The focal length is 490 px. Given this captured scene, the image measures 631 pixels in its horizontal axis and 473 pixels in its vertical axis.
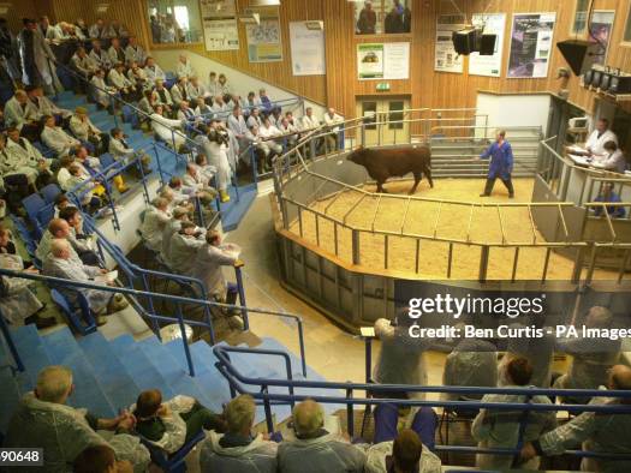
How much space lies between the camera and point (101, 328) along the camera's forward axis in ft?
18.2

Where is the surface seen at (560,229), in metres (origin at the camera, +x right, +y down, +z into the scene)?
(4.41, -0.12, 8.62)

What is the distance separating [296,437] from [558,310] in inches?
219

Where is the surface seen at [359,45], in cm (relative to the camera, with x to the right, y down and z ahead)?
(132, -568, 1437)

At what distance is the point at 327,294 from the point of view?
8.51m

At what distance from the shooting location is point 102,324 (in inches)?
220

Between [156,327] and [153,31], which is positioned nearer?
[156,327]

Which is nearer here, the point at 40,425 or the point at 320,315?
the point at 40,425

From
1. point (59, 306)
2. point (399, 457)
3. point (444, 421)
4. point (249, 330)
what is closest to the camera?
point (399, 457)

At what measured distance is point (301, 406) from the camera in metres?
2.76

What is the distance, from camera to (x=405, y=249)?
8656 mm

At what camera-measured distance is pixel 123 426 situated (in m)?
3.19

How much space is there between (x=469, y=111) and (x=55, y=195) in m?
11.0

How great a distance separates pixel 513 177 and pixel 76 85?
37.6 feet

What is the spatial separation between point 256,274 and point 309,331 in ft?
6.12

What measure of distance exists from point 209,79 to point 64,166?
8175mm

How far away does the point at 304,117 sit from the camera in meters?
13.8

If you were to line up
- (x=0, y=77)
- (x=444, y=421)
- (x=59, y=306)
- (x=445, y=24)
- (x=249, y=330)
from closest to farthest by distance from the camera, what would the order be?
1. (x=444, y=421)
2. (x=59, y=306)
3. (x=249, y=330)
4. (x=0, y=77)
5. (x=445, y=24)

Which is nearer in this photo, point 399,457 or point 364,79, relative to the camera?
point 399,457

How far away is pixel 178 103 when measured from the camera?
39.5 feet

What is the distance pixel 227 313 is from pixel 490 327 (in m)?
3.96

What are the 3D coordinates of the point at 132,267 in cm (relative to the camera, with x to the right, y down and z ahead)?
(-222, 37, 596)

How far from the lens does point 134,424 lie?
10.6 ft
